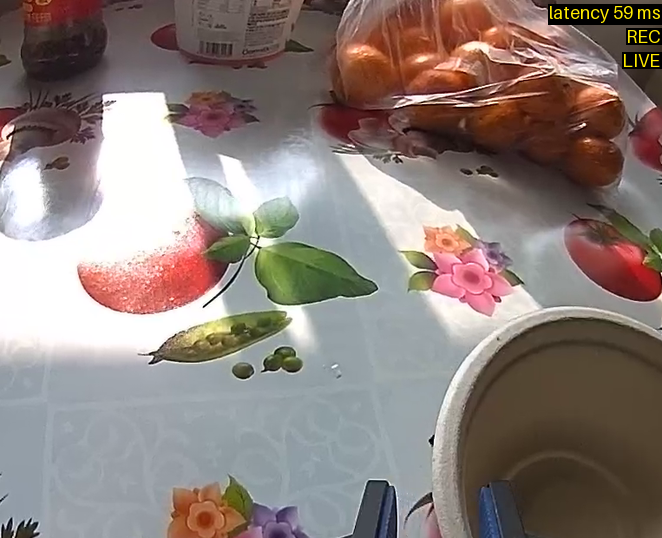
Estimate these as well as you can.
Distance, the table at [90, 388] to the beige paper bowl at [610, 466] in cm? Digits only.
19.3

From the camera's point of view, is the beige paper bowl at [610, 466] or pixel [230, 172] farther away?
pixel [230, 172]

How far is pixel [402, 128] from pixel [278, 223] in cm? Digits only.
12.9

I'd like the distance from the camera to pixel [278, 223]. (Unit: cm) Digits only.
24.7

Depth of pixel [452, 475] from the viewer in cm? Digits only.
11.9

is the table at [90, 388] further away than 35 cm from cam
Nope.

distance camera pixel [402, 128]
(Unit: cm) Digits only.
33.2

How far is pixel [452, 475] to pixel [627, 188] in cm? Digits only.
30.6

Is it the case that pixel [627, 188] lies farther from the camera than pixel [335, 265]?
Yep.

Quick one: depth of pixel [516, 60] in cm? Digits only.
30.3

